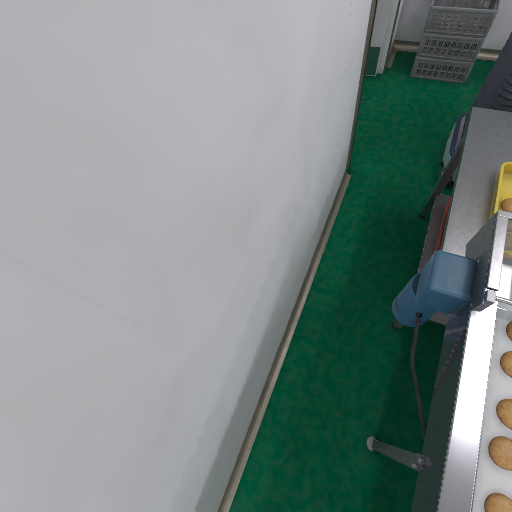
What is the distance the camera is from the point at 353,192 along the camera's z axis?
219.8 centimetres

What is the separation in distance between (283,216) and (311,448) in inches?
47.85

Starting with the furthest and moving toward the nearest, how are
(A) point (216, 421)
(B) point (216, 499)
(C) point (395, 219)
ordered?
1. (C) point (395, 219)
2. (B) point (216, 499)
3. (A) point (216, 421)

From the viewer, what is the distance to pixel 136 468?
58.2cm

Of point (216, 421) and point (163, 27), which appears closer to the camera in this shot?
point (163, 27)

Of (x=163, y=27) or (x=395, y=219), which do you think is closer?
(x=163, y=27)

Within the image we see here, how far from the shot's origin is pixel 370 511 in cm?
145.0

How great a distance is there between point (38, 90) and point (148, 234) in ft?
0.654

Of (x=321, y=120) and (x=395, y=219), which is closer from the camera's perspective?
(x=321, y=120)

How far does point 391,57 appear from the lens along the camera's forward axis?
8.902ft

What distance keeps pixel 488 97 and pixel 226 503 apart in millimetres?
2369

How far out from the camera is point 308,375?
173.4cm

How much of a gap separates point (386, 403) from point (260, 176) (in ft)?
4.700

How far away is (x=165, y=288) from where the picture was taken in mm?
492

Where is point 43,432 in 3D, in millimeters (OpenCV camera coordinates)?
(-227, 188, 347)

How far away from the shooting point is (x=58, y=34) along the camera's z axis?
0.796 feet

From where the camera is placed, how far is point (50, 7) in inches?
9.14

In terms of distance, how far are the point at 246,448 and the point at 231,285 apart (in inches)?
48.35

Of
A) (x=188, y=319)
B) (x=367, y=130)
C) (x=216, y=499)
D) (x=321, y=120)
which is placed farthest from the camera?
(x=367, y=130)

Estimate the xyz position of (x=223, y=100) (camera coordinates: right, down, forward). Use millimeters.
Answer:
(-49, -233, 487)

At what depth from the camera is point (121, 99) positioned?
31.3 centimetres

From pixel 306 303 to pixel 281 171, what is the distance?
3.868ft

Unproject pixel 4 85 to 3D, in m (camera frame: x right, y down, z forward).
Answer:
(-0.170, -0.115, 0.220)
